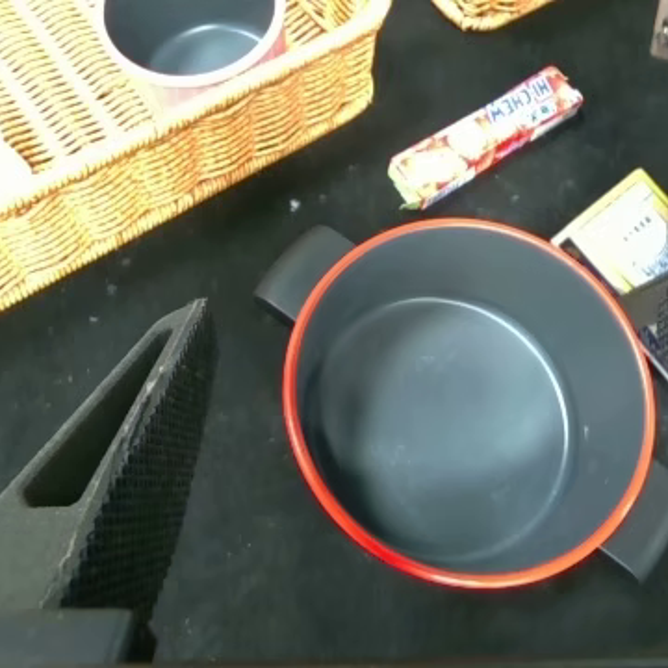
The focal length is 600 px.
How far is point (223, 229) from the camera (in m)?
0.313
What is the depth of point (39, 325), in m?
0.284
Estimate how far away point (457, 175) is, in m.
0.327
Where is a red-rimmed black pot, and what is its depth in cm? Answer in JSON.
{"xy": [468, 383], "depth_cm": 29.8}
